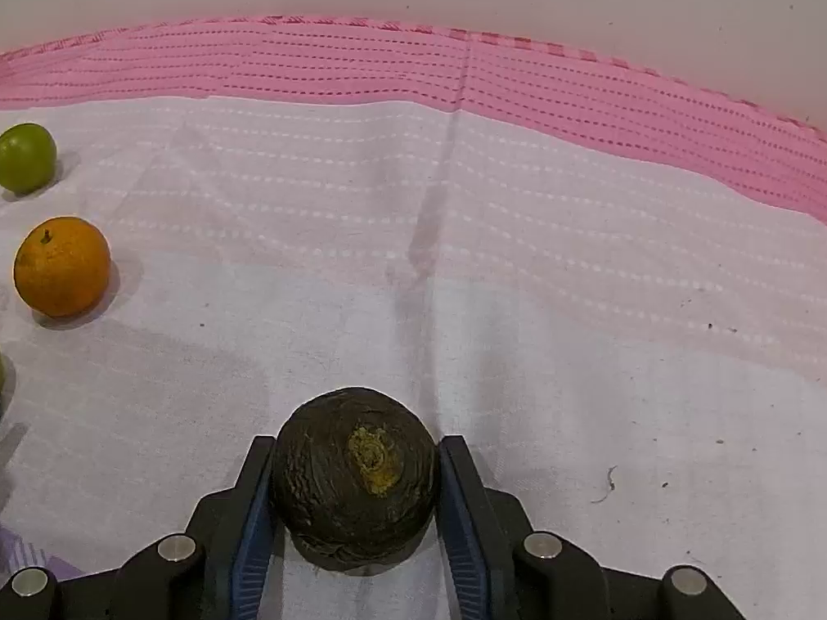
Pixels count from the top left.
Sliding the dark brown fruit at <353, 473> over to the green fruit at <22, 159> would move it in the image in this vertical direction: up.
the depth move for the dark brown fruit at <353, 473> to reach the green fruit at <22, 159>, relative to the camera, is farther
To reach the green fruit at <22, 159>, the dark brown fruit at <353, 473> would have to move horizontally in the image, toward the left.
